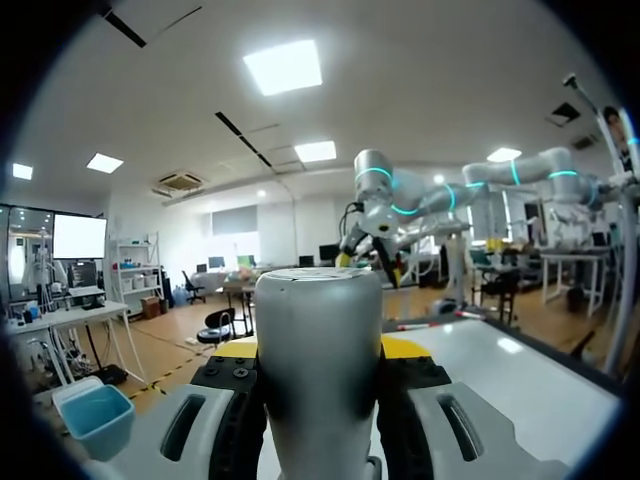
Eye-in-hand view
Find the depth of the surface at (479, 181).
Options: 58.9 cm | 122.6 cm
58.9 cm
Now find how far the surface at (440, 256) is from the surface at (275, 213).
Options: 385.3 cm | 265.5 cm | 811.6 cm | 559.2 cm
385.3 cm
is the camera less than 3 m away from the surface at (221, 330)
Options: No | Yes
Yes
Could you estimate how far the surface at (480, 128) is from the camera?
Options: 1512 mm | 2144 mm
2144 mm
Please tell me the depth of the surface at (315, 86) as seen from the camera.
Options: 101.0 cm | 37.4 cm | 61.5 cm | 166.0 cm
166.0 cm
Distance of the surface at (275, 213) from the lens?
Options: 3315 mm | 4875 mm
4875 mm
